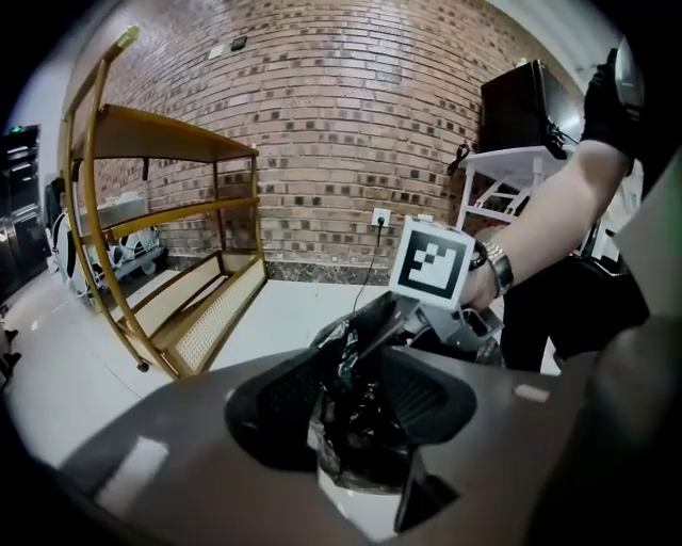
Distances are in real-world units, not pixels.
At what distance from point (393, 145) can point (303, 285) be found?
2.822ft

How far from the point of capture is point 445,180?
708mm

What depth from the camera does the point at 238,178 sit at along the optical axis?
2.206 feet

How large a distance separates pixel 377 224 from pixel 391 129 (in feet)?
1.561

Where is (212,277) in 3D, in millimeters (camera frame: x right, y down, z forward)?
(-720, 44, 729)

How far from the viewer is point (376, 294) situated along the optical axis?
33.67 inches

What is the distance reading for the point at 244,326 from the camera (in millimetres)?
562

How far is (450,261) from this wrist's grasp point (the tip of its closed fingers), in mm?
100

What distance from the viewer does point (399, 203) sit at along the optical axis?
0.760 meters

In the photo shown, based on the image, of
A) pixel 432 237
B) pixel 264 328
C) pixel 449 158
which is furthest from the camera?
pixel 449 158

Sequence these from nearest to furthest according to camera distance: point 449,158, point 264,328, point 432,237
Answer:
point 432,237
point 264,328
point 449,158

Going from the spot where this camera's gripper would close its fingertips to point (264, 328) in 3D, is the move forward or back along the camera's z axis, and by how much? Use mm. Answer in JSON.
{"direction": "forward", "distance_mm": 460}

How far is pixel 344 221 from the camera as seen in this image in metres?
0.794

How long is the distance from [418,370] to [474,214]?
1.092m

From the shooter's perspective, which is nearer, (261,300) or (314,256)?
(261,300)

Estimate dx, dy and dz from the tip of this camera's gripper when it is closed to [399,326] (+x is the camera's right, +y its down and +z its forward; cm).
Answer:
(4.7, 0.5, 4.5)

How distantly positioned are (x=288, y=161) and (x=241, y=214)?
1.229 ft

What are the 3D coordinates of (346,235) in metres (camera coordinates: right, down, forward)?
(0.008, -0.180, 0.825)

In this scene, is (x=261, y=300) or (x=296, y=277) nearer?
(x=261, y=300)

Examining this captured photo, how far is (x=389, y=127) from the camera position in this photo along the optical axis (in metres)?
0.599

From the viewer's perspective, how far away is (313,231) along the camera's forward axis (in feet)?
2.668

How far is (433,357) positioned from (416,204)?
0.858 meters

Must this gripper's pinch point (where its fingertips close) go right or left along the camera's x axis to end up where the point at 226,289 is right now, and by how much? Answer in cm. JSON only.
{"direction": "left", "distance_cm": 42.8}

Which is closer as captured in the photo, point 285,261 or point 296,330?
point 296,330

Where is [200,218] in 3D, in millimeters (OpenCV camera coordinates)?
(-855, -306, 741)

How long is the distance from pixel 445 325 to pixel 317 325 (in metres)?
0.559

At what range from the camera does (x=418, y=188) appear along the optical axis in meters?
0.729
